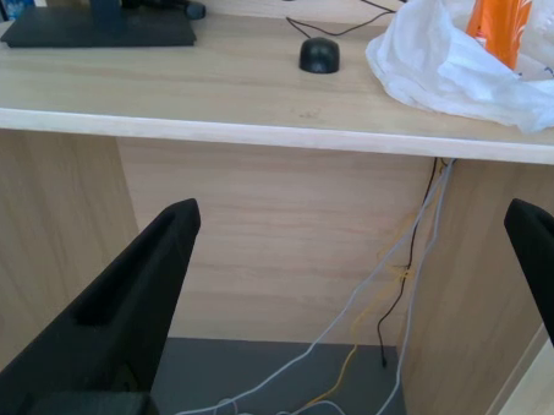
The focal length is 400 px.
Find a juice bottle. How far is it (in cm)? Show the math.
Pixel: (498, 25)
Edge pixels: (469, 21), (521, 34)
Span in pixels = √((521 − 469)² + (34 − 21)²) = 54 px
Real span ≈ 6.0 cm
Depth = focal length × real span / span in pixels = 400 × 6.0 / 54 = 44.4 cm
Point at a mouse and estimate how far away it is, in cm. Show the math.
Pixel: (319, 54)
Edge pixels: (300, 55), (339, 55)
Span in pixels = 339 − 300 = 39 px
Real span ≈ 4.9 cm
Depth = focal length × real span / span in pixels = 400 × 4.9 / 39 = 50.3 cm
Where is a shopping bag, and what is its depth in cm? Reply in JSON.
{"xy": [510, 74], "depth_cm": 31.7}
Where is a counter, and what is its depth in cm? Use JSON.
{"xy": [180, 116], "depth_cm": 37.6}
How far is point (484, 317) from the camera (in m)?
0.702
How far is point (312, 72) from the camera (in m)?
0.491
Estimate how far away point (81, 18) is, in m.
0.566
